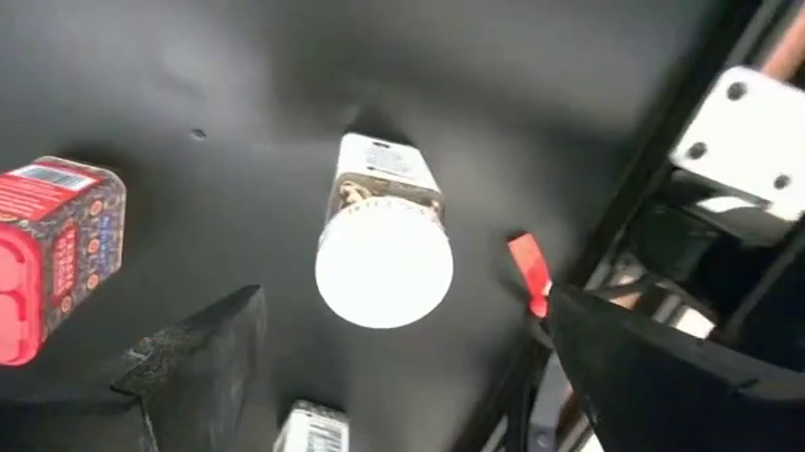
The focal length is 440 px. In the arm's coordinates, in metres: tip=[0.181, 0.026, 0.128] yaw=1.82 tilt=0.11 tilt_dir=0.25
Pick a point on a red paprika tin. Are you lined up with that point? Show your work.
Red paprika tin: pixel (31, 256)
Going straight down, the gripper lands at: (408, 247)
Offset right in the picture ≈ -0.145 m
Offset up in the picture ≈ -0.018 m
Picture right, in the arm's axes = (cos(yaw), sin(yaw)) = (cos(1.82), sin(1.82)) = (-0.247, 0.969)
Picture up, in the arm's axes = (-sin(yaw), cos(yaw)) = (-0.969, -0.247)
Move = offset right · picture right + offset up · picture up = -0.145 · (-0.247, 0.969) + (-0.018) · (-0.969, -0.247) = (0.053, -0.136) m
New position = tip + move = (0.181, 0.026) + (0.053, -0.136) = (0.234, -0.110) m
Length of the move = √(0.053² + (-0.136)²) = 0.146 m
Lined up (within 0.02 m)? 0.146 ≥ 0.02, so no
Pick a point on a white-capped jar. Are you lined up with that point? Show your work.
White-capped jar: pixel (381, 256)
Going straight down, the gripper lands at: (408, 247)
Offset right in the picture ≈ -0.009 m
Offset up in the picture ≈ -0.003 m
Picture right, in the arm's axes = (cos(yaw), sin(yaw)) = (cos(1.82), sin(1.82)) = (-0.247, 0.969)
Picture up, in the arm's axes = (-sin(yaw), cos(yaw)) = (-0.969, -0.247)
Move = offset right · picture right + offset up · picture up = -0.009 · (-0.247, 0.969) + (-0.003) · (-0.969, -0.247) = (0.005, -0.008) m
New position = tip + move = (0.181, 0.026) + (0.005, -0.008) = (0.186, 0.018) m
Length of the move = √(0.005² + (-0.008)²) = 0.009 m
Lined up (within 0.02 m)? 0.009 < 0.02, so yes
